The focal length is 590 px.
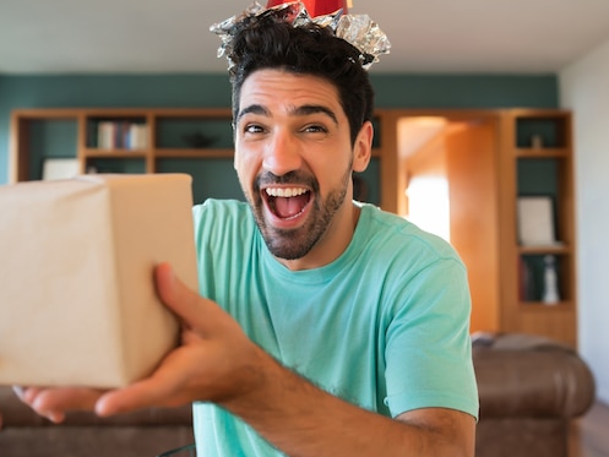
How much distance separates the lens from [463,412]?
818mm

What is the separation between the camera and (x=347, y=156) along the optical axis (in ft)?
3.54

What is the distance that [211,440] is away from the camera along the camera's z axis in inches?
41.6

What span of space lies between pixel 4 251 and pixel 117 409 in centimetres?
17

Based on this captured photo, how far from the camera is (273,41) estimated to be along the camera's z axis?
1.03m

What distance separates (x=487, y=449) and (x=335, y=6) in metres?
1.76

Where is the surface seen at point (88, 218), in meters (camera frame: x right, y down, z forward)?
(-0.18, -0.01, 0.50)

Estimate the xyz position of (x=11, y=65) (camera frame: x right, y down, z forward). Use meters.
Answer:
(-2.53, -1.41, 5.13)

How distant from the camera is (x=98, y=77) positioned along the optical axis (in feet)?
17.7

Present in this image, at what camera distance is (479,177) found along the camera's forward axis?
554 centimetres

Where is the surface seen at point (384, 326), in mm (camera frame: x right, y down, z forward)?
(129, 158, 953)

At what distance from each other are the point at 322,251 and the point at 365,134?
29 centimetres

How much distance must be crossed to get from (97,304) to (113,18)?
3.99m

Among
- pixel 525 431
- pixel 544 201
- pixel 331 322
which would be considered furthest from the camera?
pixel 544 201

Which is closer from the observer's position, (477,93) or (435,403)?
(435,403)

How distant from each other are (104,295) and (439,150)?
743 cm

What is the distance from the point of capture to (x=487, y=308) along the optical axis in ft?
17.7

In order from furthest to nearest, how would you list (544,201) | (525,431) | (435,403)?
(544,201) → (525,431) → (435,403)

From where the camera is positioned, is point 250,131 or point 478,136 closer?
point 250,131

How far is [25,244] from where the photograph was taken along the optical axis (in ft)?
1.70

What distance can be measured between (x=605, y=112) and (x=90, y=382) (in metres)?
4.93

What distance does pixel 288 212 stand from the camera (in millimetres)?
1047

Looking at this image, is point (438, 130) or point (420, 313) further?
point (438, 130)
